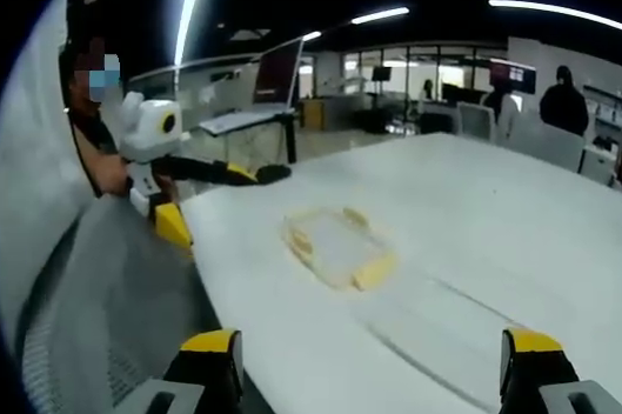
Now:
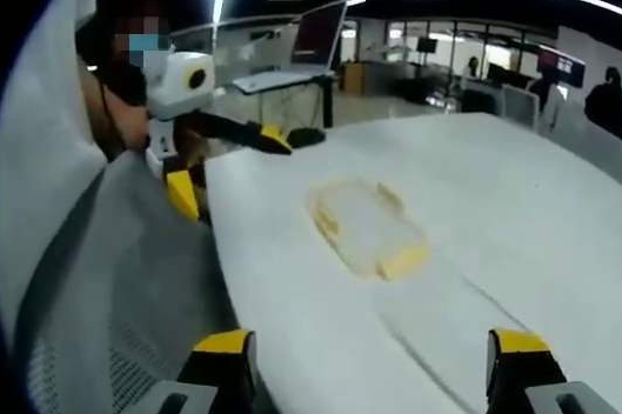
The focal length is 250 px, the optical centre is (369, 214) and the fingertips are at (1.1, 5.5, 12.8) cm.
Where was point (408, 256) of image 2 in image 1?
[380, 268]
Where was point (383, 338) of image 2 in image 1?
[367, 341]
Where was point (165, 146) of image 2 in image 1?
[148, 184]
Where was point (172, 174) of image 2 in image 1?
[161, 206]
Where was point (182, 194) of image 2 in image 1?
[174, 223]
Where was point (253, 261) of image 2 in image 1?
[235, 287]
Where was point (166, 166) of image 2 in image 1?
[153, 202]
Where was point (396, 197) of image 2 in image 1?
[363, 217]
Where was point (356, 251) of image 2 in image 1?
[330, 267]
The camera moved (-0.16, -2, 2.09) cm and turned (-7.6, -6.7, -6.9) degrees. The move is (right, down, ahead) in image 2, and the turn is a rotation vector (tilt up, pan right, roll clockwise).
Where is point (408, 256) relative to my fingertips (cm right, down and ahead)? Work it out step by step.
In image 1: (380, 268)
Lens distortion: small
Without the rotation = (380, 268) rotated by (7.6, 6.7, 6.9) degrees = (404, 237)
Disparity in y = 237 - 256 = -19 px
Pixels from centre = 237 - 214 = 23 px
Depth = (focal length * move down - pixels from centre * move ahead) / disparity = (250 * (-2) - 23 * 2.09) / (-19) = (-500 - 48.07) / (-19) = -548.07 / (-19) = 28.8 cm
Right of the camera = (x - centre x) * depth / focal length = (408 - 369) * 28.8 / 250 = 4.5 cm
Down from the camera = (y - centre y) * depth / focal length = (256 - 214) * 28.8 / 250 = 4.8 cm
From the fingertips = (right, down, depth) - fingertips = (4.5, 4.8, 28.8) - (1.1, 5.5, 12.8) = (3.4, -0.7, 16.0) cm
Between the fingers? no
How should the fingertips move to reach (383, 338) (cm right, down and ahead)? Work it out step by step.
In image 1: (367, 341)
Lens distortion: small
Without the rotation = (367, 341) rotated by (7.6, 6.7, 6.9) degrees = (383, 303)
Disparity in y = 303 - 338 = -35 px
Pixels from centre = 303 - 214 = 89 px
Depth = (focal length * move down - pixels from centre * move ahead) / disparity = (250 * (-2) - 89 * 2.09) / (-35) = (-500 - 186.01) / (-35) = -686.01 / (-35) = 19.6 cm
Right of the camera: about 1.2 cm
Down from the camera: about 10.6 cm
From the fingertips = (right, down, depth) - fingertips = (1.2, 10.6, 19.6) - (1.1, 5.5, 12.8) = (0.1, 5.1, 6.8) cm
Between the fingers? no
